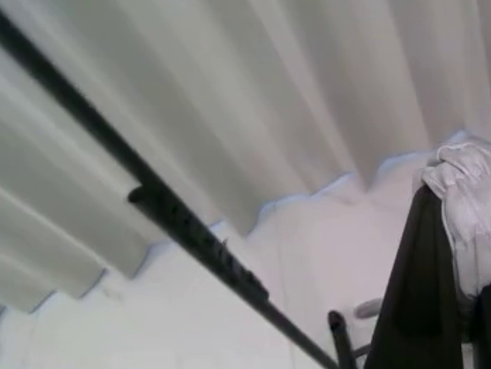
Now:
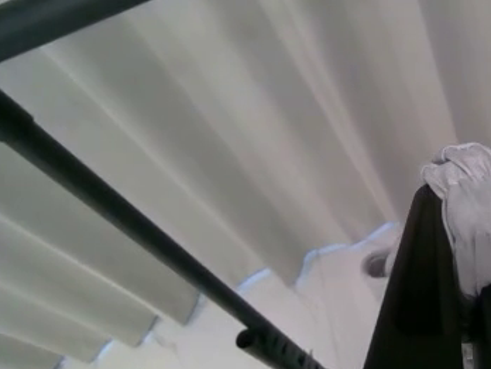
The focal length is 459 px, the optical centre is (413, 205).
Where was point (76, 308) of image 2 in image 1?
[15, 250]
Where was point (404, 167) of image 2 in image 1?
[360, 113]
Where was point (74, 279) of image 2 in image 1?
[11, 216]
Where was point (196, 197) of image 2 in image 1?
[139, 126]
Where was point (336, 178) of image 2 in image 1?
[290, 121]
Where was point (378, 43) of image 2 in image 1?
out of view
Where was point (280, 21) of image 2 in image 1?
out of view
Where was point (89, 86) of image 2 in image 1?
out of view
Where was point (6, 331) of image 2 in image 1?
out of view
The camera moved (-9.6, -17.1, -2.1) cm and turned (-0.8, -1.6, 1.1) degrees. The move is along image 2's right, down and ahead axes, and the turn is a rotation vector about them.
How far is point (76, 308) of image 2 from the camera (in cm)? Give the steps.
Match in image 1: (15, 250)
Lens distortion: too large to triangulate
Estimated depth ≈ 131.1 cm
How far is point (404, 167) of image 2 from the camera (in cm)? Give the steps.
Match in image 1: (360, 113)
Lens distortion: small
Without the rotation = (360, 113) rotated by (0.8, 1.6, -1.1) degrees = (371, 108)
Shift in y = 108 - 167 = -59 px
Pixels from centre = 108 - 205 = -97 px
Depth = (focal length · move down - pixels from centre · move ahead) / shift = (459 · (-17.1) - (-97) · (-2.1)) / (-59) = (-7848.9 - 203.7) / (-59) = -8052.6 / (-59) = 136.5 cm
